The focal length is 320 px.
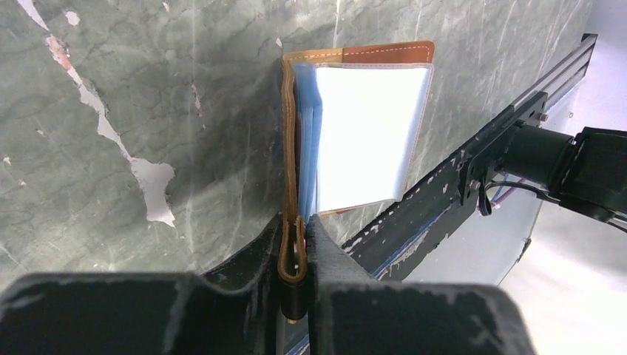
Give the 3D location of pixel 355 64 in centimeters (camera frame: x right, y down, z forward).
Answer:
(2.1, -5.6, 15.6)

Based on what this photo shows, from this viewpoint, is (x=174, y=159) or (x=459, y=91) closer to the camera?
(x=174, y=159)

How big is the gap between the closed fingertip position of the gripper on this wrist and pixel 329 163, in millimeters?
36

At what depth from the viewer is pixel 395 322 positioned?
31 mm

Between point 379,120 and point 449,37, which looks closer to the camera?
point 379,120

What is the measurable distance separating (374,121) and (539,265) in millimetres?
1039

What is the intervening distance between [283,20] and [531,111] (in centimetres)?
39.3

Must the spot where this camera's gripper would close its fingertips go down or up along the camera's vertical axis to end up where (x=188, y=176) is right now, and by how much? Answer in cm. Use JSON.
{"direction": "up", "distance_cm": 1.9}

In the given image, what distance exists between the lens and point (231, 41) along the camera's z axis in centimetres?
13.9

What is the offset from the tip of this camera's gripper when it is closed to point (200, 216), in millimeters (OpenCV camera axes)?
(-51, 1, 14)

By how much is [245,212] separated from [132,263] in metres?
0.06

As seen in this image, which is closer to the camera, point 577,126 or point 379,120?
point 379,120

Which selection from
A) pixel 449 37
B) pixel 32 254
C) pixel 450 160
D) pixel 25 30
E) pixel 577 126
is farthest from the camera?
pixel 577 126

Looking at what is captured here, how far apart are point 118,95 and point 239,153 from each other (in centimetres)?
6.0

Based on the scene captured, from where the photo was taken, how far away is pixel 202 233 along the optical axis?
168 millimetres

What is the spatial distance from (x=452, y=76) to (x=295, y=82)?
18.8 cm

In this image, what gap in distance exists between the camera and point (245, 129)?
6.33 inches

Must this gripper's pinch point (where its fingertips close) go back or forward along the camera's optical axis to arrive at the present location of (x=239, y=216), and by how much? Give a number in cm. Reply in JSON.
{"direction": "forward", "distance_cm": 3.0}

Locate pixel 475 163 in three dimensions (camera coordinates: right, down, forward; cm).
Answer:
(18.1, -1.8, 35.2)

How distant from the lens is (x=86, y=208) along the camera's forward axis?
0.13m

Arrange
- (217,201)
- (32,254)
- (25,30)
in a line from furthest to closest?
(217,201), (32,254), (25,30)

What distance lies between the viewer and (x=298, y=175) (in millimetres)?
131

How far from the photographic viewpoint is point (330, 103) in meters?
0.15

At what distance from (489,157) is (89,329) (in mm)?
410

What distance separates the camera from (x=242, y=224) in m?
0.18

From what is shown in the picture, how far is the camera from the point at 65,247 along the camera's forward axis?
5.03 inches

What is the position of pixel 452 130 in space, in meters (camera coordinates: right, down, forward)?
(0.134, -0.047, 0.307)
